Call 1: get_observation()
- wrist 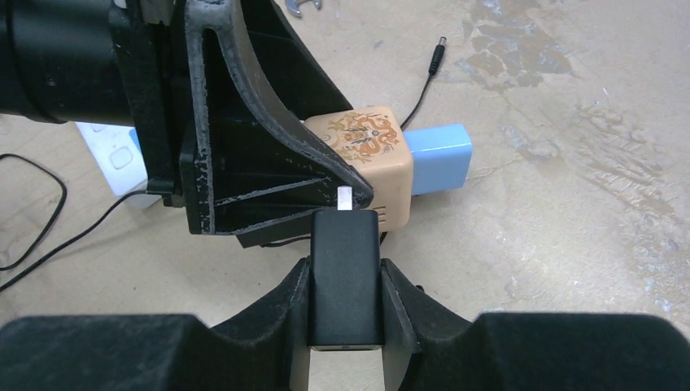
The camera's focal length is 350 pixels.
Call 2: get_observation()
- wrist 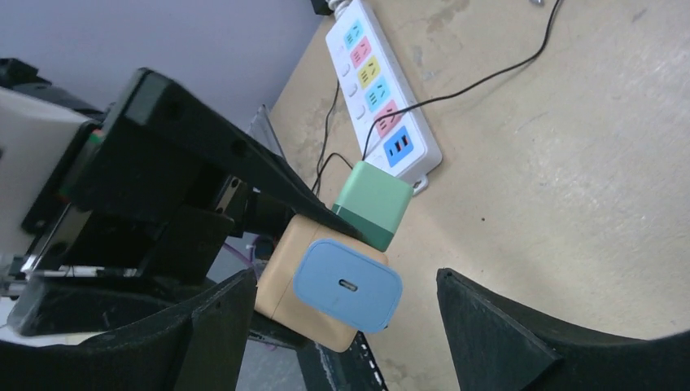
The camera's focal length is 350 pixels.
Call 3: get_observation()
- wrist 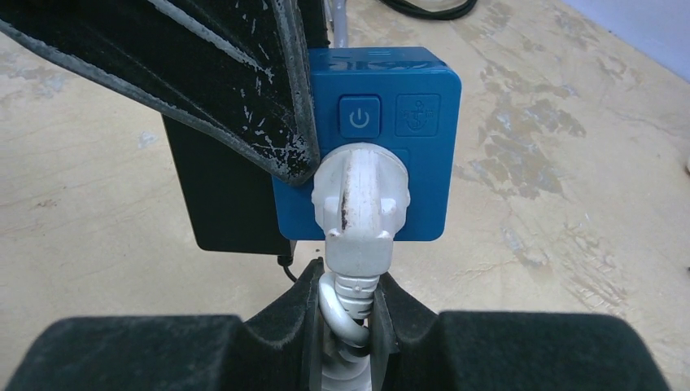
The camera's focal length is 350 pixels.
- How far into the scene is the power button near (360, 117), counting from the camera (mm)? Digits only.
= 103
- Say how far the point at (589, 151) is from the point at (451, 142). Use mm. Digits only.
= 328
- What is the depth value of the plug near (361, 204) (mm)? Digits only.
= 97
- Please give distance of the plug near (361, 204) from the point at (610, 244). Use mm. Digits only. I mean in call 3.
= 314
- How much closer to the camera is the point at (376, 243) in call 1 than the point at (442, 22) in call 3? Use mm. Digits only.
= 291
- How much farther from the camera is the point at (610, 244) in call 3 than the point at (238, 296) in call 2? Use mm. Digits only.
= 191
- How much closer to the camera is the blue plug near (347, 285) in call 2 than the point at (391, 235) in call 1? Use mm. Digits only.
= 112
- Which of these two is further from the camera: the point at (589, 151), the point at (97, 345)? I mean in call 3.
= point at (589, 151)
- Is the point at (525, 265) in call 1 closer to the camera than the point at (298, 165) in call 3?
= no
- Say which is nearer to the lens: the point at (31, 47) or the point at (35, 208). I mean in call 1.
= point at (31, 47)
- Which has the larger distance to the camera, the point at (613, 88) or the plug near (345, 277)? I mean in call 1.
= point at (613, 88)
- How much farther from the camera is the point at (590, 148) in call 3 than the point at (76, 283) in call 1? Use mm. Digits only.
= 90
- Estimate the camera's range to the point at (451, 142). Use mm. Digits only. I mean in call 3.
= 108
